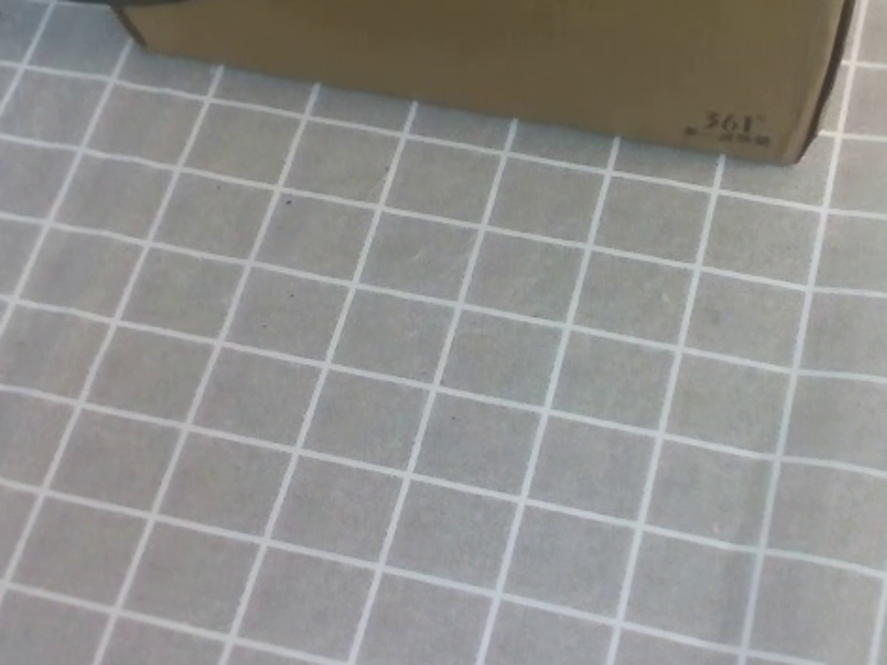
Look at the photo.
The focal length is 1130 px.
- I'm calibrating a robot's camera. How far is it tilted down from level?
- Approx. 64°
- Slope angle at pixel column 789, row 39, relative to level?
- Approx. 88°
